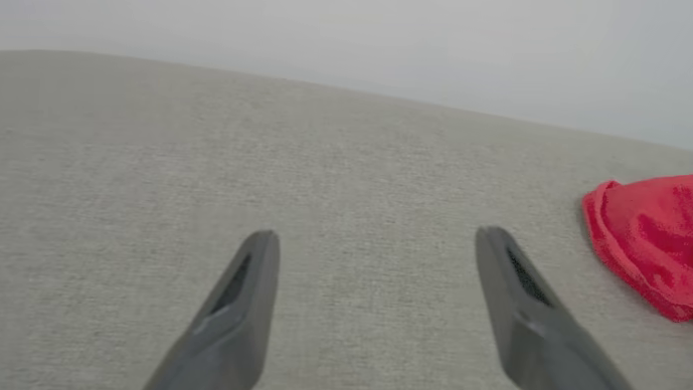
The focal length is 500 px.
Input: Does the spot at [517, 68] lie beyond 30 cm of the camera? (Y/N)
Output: Y
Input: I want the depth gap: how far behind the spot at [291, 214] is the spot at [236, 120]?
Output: The gap is 7.5 cm.
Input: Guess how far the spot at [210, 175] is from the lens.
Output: About 30.3 cm from the camera.
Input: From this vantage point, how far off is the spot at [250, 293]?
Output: The depth is 8.9 cm.
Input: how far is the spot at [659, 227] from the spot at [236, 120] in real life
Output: roughly 27.9 cm
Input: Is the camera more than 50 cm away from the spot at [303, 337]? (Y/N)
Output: N
